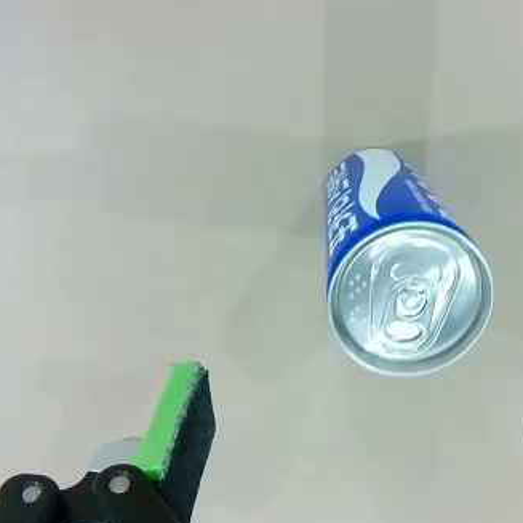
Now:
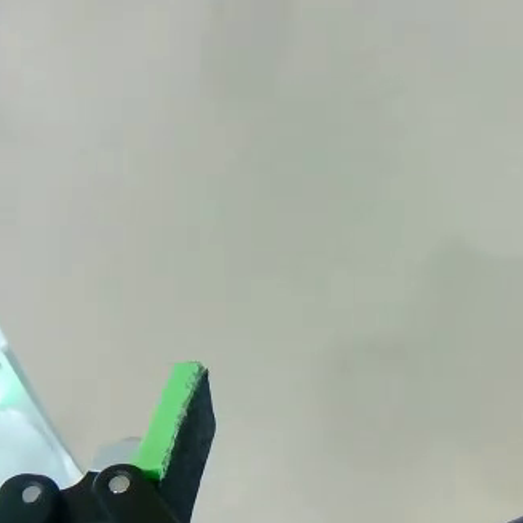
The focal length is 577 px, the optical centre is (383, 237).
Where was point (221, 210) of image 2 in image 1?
[108, 402]
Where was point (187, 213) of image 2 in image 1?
[80, 407]
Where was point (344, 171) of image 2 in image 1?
[214, 352]
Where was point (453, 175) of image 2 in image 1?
[335, 334]
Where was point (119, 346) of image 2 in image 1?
hidden
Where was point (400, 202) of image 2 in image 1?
[283, 371]
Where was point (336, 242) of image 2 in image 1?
[228, 416]
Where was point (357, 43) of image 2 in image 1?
[187, 215]
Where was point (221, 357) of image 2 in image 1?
hidden
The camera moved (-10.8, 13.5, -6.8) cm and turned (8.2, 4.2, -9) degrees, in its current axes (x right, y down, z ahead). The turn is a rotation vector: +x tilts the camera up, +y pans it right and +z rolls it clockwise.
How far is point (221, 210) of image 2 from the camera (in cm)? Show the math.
In image 1: (108, 402)
Lens distortion: too large to triangulate
Depth by eye ≈ 36.2 cm
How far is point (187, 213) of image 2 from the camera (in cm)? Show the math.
In image 1: (80, 407)
Lens distortion: too large to triangulate
Depth by eye ≈ 35.9 cm
